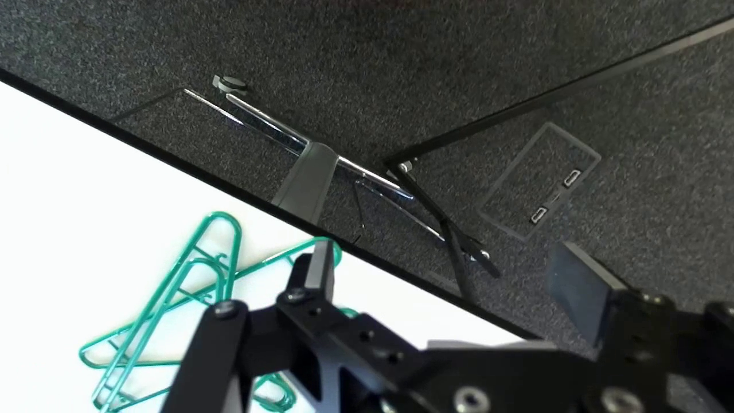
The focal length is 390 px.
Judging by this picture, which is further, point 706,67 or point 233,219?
point 706,67

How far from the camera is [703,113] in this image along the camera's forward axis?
1098 mm

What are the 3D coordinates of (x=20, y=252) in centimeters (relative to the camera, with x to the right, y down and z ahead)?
(-41.9, 5.8, 48.4)

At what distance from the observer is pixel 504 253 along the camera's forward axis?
129.6 cm

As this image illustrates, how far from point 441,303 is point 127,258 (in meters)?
0.388

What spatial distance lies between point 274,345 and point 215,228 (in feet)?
1.219

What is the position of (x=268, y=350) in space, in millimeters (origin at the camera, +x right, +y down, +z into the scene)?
(-26, 41, 111)

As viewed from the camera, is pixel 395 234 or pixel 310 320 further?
pixel 395 234

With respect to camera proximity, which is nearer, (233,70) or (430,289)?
(430,289)

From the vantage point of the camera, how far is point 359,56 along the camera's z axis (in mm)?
1067

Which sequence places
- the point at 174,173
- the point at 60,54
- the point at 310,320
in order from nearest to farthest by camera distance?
the point at 310,320 → the point at 174,173 → the point at 60,54

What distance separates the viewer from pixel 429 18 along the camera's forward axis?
102.1cm

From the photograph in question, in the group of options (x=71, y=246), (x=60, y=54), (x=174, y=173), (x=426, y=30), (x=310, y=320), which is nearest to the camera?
(x=310, y=320)

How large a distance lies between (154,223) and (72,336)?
9.20 inches

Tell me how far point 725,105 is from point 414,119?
85.6 centimetres

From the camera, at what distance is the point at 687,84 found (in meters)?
1.068

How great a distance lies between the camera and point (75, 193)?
1.463ft

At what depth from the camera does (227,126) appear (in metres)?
1.167

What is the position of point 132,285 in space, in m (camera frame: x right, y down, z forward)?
(-0.287, 0.101, 0.494)

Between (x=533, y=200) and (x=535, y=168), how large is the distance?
0.105 metres

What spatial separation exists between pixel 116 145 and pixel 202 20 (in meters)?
0.780

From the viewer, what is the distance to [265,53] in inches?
42.35

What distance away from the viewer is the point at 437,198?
1.225 metres
